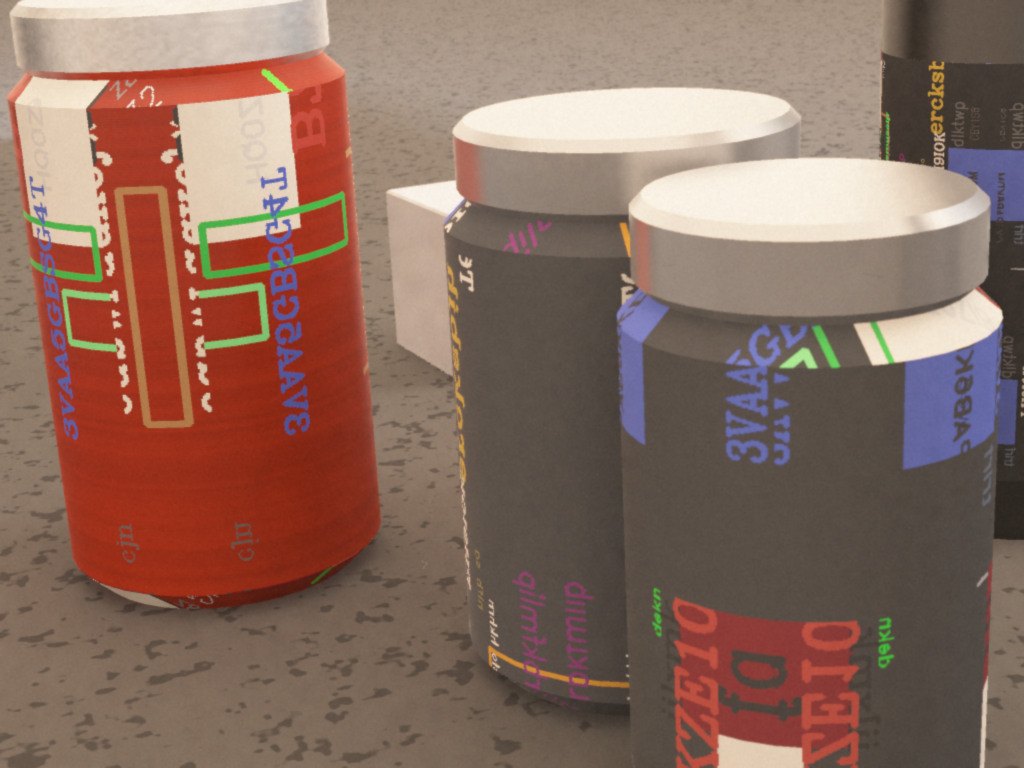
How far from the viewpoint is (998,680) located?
1.087ft

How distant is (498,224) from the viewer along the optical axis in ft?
0.998

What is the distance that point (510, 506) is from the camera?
12.44 inches

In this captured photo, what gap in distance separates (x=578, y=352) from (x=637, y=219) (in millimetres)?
48

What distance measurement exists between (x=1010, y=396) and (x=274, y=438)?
0.558ft

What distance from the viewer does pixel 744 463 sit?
0.245 m

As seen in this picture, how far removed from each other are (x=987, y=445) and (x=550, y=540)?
0.090 m

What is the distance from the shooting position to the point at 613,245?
0.292 m

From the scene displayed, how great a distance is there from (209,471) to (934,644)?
0.174 metres

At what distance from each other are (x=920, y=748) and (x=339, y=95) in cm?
19.4

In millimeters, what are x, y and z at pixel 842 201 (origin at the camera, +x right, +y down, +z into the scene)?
(50, -27, 249)

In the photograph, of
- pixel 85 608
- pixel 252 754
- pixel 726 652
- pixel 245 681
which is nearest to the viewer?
pixel 726 652

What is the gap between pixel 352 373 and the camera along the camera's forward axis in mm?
384

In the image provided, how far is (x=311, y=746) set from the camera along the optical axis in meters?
0.320

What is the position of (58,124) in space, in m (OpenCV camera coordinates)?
(-0.095, -0.055, 0.347)

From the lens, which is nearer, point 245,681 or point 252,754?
point 252,754

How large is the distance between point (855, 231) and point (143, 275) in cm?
17.3

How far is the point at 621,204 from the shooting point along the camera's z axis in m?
0.290

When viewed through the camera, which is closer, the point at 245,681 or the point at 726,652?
the point at 726,652

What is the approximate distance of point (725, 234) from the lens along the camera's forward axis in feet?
0.783

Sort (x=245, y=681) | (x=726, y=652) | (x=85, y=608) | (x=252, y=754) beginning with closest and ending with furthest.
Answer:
(x=726, y=652) < (x=252, y=754) < (x=245, y=681) < (x=85, y=608)

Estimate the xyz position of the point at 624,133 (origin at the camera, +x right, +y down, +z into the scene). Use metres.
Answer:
(0.020, -0.045, 0.294)
